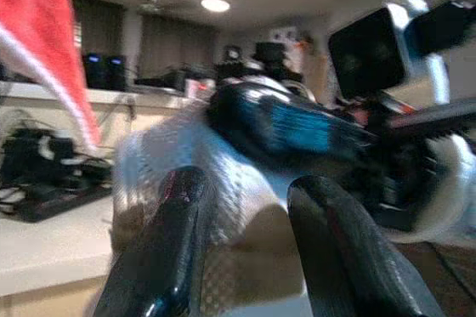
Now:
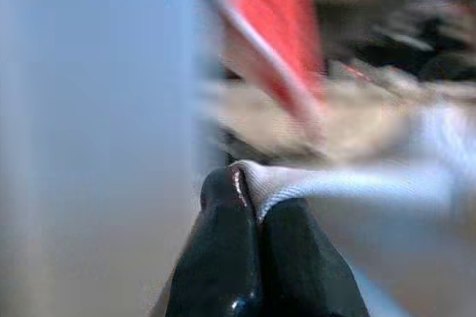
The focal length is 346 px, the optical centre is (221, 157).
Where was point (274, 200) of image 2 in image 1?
moved
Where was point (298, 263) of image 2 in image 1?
on the gripper
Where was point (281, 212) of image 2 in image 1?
on the gripper
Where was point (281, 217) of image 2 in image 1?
on the gripper
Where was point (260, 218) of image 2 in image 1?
on the gripper
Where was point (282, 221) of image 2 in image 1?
on the gripper
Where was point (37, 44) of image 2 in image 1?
out of view
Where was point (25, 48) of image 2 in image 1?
out of view
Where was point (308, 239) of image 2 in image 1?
on the gripper
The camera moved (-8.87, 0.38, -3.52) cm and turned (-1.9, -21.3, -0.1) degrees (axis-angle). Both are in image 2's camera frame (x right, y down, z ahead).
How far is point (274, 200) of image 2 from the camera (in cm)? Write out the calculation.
Same point in image 1: it moved, so can't triangulate
Estimated depth ≈ 7.6 cm
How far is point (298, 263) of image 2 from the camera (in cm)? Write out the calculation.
Same point in image 1: it moves with the camera, so can't triangulate
Estimated depth ≈ 6.0 cm
